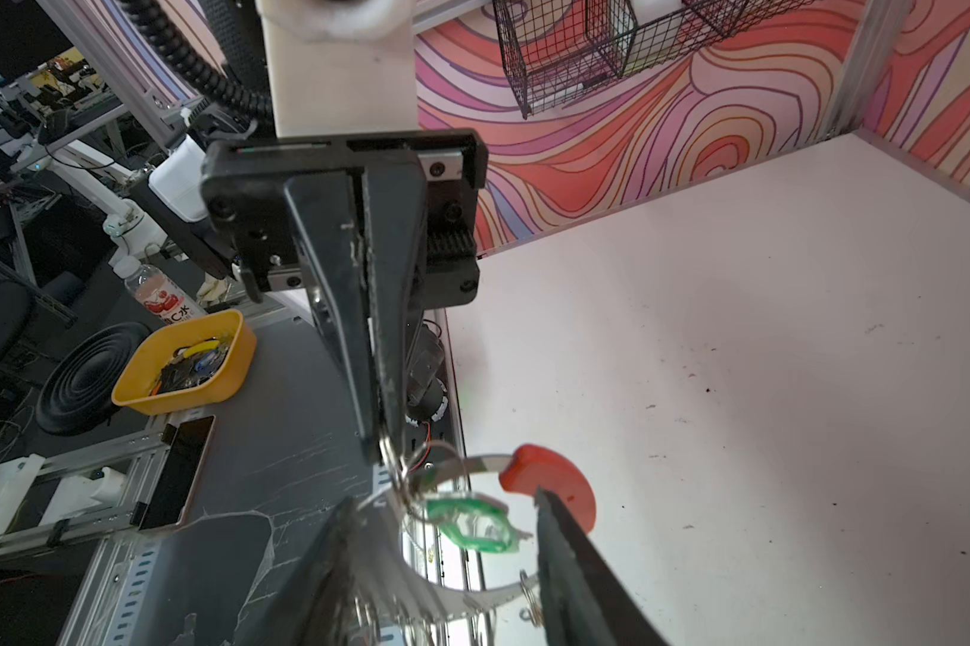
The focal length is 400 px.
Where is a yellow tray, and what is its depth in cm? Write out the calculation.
Pixel: (168, 339)
Edges: (114, 385), (254, 347)
Size in pixels = √((254 - 114)² + (385 - 347)²) = 145 px
Real size ≈ 26.1 cm
Depth = focal length × real size / size in pixels = 400 × 26.1 / 145 = 72.0 cm
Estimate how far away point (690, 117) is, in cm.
67.5
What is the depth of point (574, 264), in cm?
66.5
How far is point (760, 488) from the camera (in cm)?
40.6
